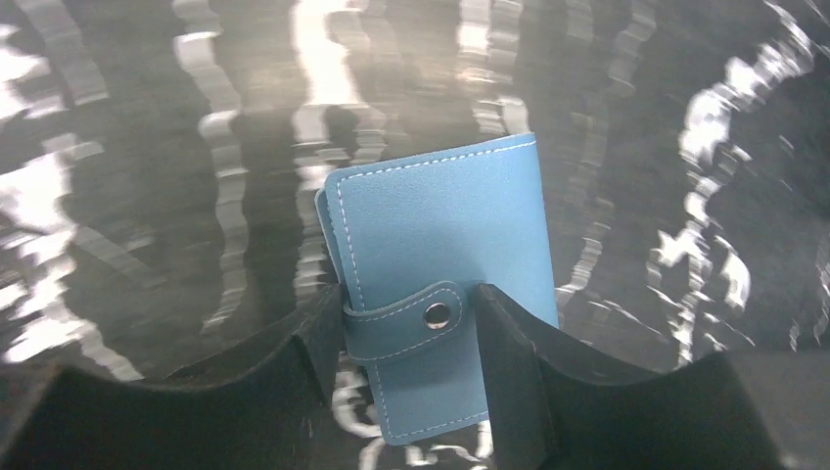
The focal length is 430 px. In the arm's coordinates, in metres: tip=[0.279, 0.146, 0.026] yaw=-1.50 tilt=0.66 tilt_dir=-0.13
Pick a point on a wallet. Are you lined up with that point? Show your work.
Wallet: at (434, 222)
Spot straight below the gripper: (410, 293)
Error right in the image ≈ 0.008 m
Error up in the image ≈ 0.026 m
Image right, in the arm's axes = (cos(yaw), sin(yaw)) = (cos(-1.50), sin(-1.50)) = (0.071, -0.997)
Image up, in the arm's axes = (-sin(yaw), cos(yaw)) = (0.997, 0.071)
Move = error right × image right + error up × image up = 0.008 × (0.071, -0.997) + 0.026 × (0.997, 0.071) = (0.026, -0.006) m
New position = tip + move = (0.279, 0.146) + (0.026, -0.006) = (0.305, 0.140) m
Distance to move = √(0.026² + (-0.006)²) = 0.027 m
Lined up (within 0.02 m)? 0.027 ≥ 0.02, so no
